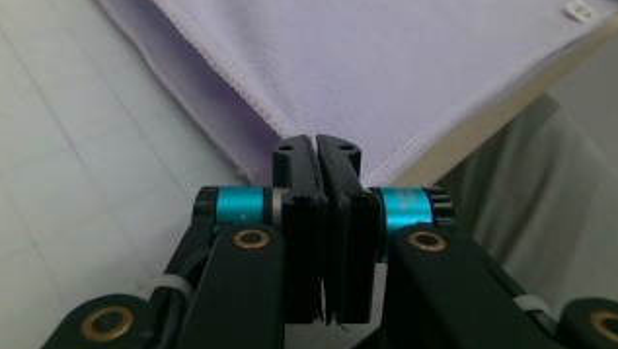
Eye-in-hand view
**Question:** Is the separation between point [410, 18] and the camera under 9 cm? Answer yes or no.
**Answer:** No

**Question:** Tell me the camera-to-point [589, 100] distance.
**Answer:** 171 cm

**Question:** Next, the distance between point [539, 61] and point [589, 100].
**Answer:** 177 cm

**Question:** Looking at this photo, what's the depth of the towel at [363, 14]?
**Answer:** 21 cm

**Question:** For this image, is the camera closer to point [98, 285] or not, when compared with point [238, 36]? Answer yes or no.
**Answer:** Yes

